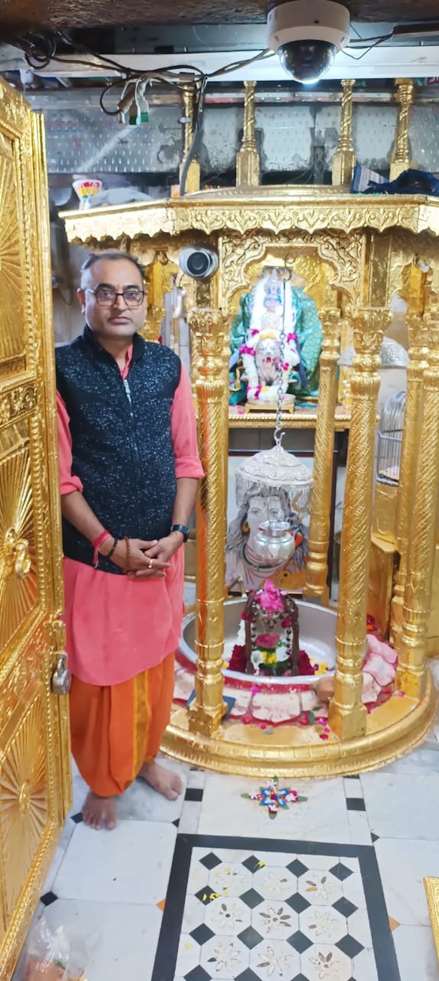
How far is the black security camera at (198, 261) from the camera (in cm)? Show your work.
Opposite edges: (178, 262), (218, 262)
True size ≈ 11.5 cm
Size in pixels = 218 - 178 = 40 px
Focal length ≈ 710 px
Distance = focal length × true size / size in pixels = 710 × 11.5 / 40 = 204.1 cm
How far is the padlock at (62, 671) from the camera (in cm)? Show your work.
Opposite edges: (60, 653), (60, 695)
True size ≈ 8.7 cm
Size in pixels = 695 - 653 = 42 px
Distance = focal length × true size / size in pixels = 710 × 8.7 / 42 = 147.1 cm
